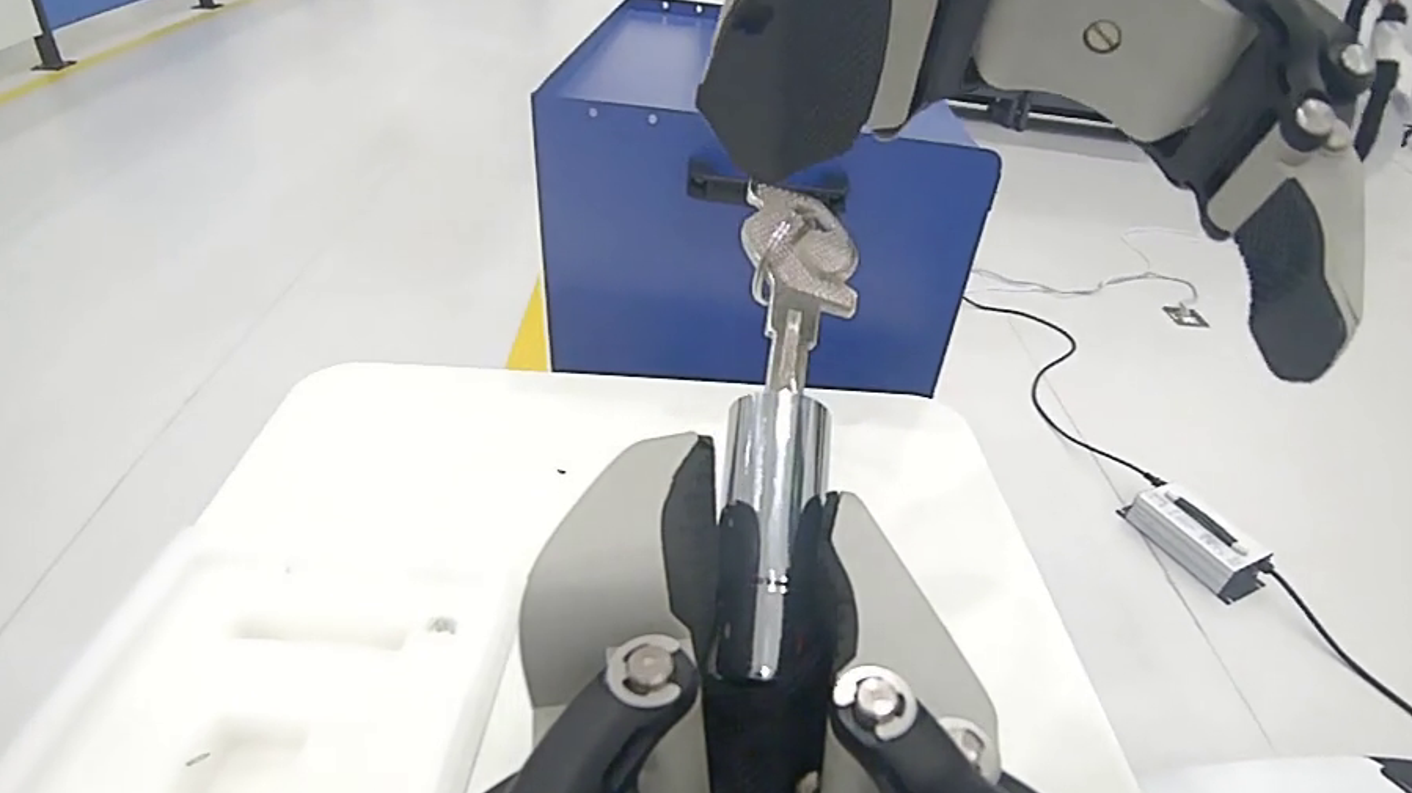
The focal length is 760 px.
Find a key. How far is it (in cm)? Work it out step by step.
Location: (800, 252)
Edge pixels: (753, 292), (849, 276)
Size in the image = sqrt((849 - 753)^2 + (292 - 276)^2) = 97 px
Real size ≈ 1.9 cm
Distance = focal length * real size / size in the image = 760 * 1.9 / 97 = 14.9 cm
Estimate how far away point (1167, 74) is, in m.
0.17
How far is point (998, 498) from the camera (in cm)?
62.6
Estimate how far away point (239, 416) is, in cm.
148.6
